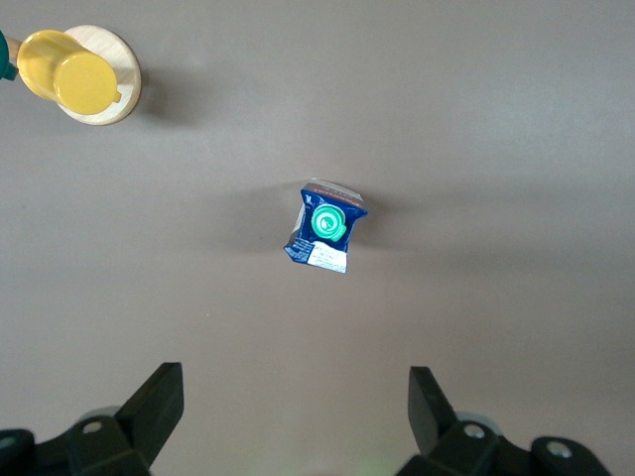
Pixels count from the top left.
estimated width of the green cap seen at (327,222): 1.3 inches
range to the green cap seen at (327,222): 14.7 inches
